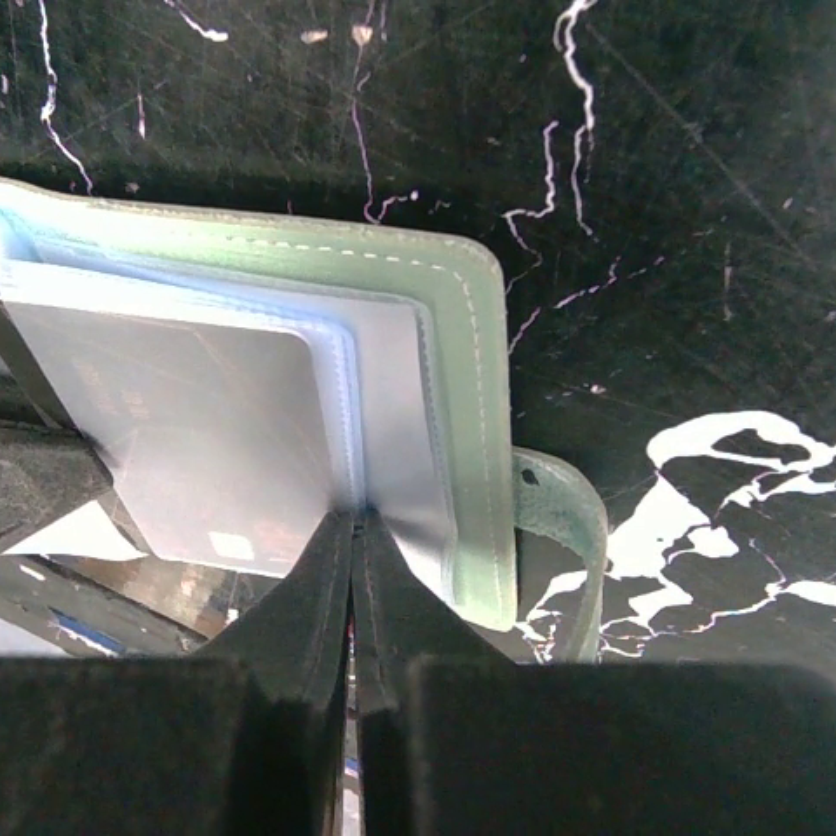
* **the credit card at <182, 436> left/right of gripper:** left
